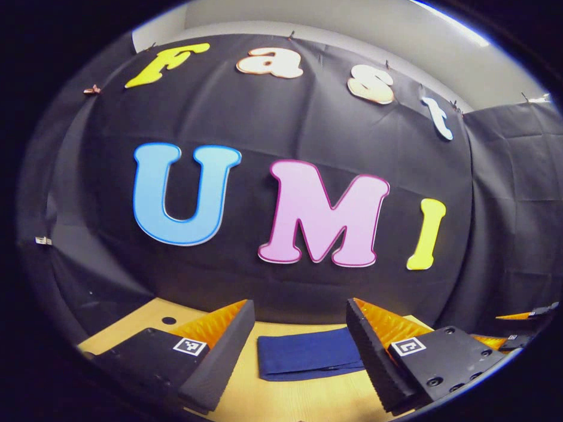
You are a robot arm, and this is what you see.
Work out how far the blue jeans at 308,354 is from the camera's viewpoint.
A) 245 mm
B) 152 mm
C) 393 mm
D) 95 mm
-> C
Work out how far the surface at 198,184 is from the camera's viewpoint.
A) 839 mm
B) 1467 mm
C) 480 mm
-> C
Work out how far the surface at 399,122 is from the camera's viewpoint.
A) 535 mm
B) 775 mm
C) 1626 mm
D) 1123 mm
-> A
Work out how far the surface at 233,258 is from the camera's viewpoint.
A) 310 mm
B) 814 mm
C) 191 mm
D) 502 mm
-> D
